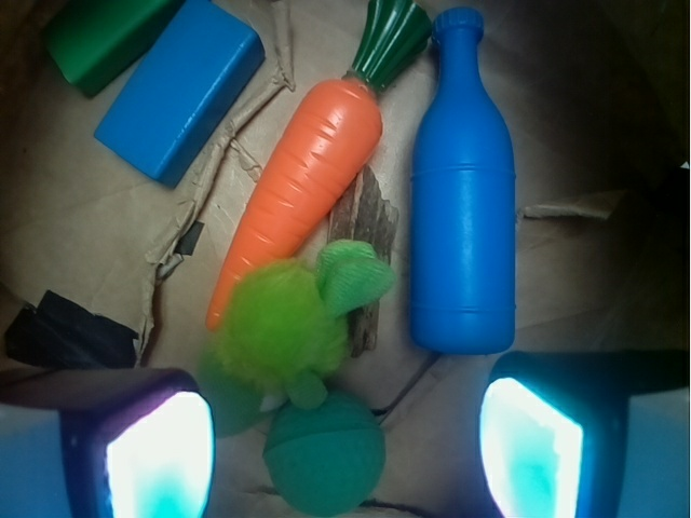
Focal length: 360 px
the brown paper at pixel x=98, y=248 z-depth:
0.136 metres.
depth of point x=509, y=331:
0.106 metres.
farther of point x=391, y=119 and point x=326, y=486:
Point x=391, y=119.
deeper of point x=27, y=323 and point x=283, y=467:
Point x=27, y=323.
point x=147, y=111 range from camera:
0.119 metres.
estimated depth of point x=134, y=141:
0.119 metres.
